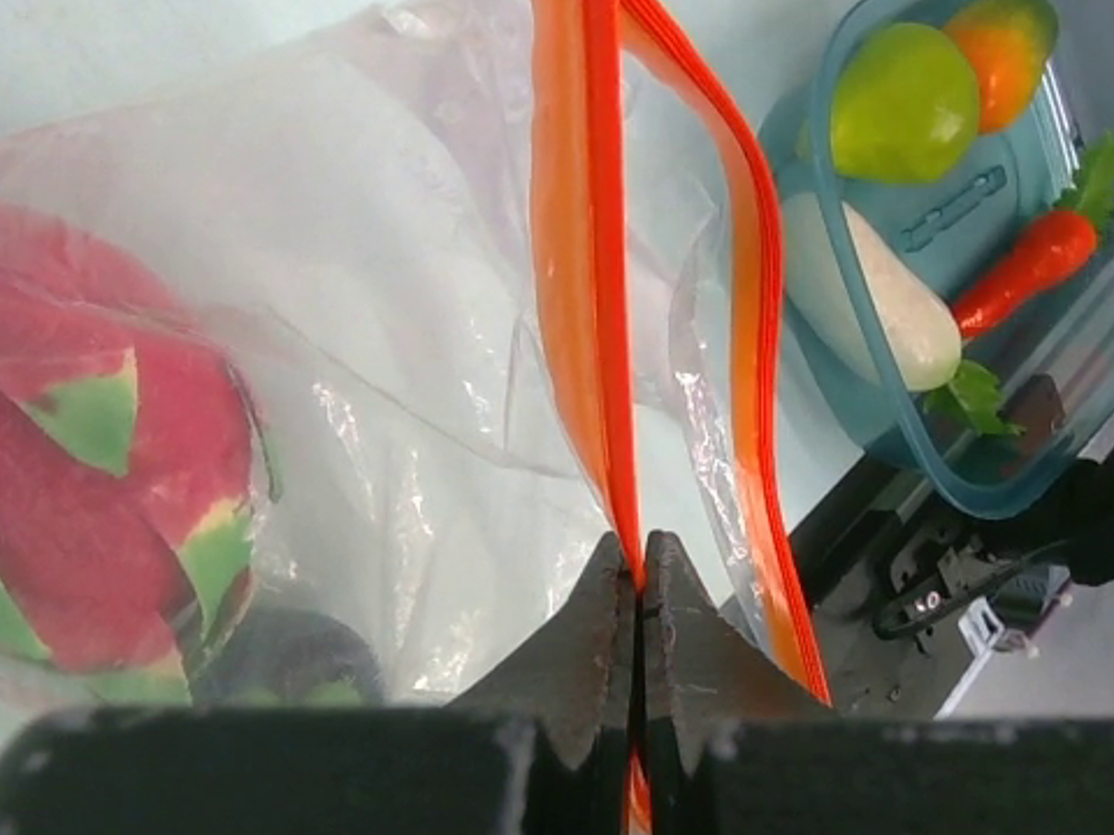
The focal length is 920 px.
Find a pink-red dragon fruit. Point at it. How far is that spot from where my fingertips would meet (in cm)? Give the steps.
Where the fingertips would meet: pixel (632, 535), depth ≈ 14.9 cm
Pink-red dragon fruit: pixel (63, 495), depth ≈ 25.0 cm
Ahead = object depth - fingertip depth = 25.0 - 14.9 = 10.1 cm
Right of the fingertips ≈ -15.6 cm
Down from the fingertips ≈ 0.2 cm
Straight-line distance = √(ahead² + right² + down²) = √(10.1² + (-15.6)² + 0.2²) = 18.6 cm
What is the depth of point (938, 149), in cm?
43.6
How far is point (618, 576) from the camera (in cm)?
12.5
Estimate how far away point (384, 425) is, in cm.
32.8
